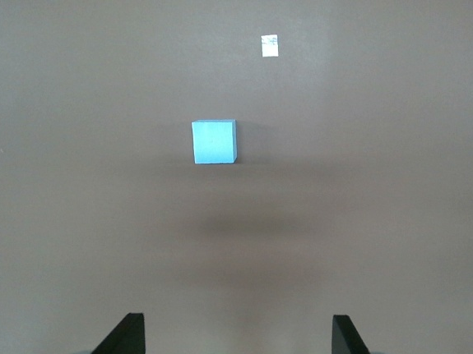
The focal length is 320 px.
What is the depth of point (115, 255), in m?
0.597
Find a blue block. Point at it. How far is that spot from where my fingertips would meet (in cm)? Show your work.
Where the fingertips would meet: pixel (240, 321), depth ≈ 16.4 cm
Blue block: pixel (214, 135), depth ≈ 47.8 cm
Forward = object depth - fingertip depth = 47.8 - 16.4 = 31.4 cm
Right of the fingertips ≈ -5.8 cm
Down from the fingertips ≈ -15.9 cm
Total distance = √(forward² + right² + down²) = √(31.4² + (-5.8)² + (-15.9)²) = 35.7 cm
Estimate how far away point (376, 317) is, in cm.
64.3
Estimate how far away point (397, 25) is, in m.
0.477
